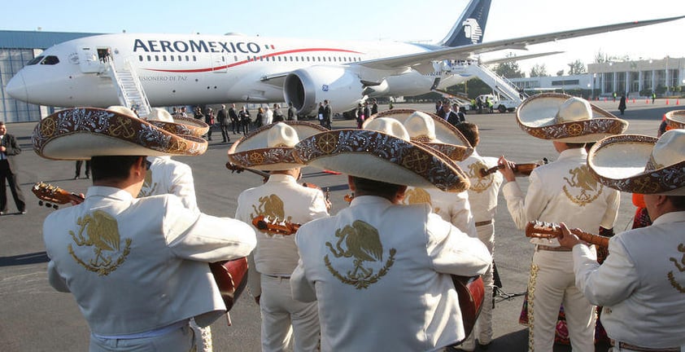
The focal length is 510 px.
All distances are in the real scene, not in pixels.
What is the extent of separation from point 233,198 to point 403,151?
870cm

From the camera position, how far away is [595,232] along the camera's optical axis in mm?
3451

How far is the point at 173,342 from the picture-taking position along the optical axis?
232cm

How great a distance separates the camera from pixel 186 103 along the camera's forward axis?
23.9m

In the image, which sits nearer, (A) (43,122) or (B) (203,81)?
(A) (43,122)

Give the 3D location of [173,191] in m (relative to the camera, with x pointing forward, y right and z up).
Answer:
(4.27, -1.40, -0.13)

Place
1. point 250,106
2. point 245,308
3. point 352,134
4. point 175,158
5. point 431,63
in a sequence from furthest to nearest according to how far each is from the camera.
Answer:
point 250,106, point 431,63, point 175,158, point 245,308, point 352,134

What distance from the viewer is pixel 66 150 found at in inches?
87.8

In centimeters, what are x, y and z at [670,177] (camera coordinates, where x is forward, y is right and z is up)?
(200, 128, 0)

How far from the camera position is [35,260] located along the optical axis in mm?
6801

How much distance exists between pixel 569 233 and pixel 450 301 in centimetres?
68

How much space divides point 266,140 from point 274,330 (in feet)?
4.51

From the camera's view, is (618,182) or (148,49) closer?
(618,182)

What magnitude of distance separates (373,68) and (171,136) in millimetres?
23922

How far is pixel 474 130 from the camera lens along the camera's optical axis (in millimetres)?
4520

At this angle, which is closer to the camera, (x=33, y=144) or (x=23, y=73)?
(x=33, y=144)

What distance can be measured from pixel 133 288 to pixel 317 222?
0.83 meters

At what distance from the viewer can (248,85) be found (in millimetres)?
24812

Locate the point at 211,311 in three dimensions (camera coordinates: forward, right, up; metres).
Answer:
(2.29, -0.59, -0.60)

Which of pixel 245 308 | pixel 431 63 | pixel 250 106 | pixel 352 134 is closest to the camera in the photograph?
pixel 352 134

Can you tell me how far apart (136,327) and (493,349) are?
2999 millimetres

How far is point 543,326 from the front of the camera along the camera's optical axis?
3.39 meters

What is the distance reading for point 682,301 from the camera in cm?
216
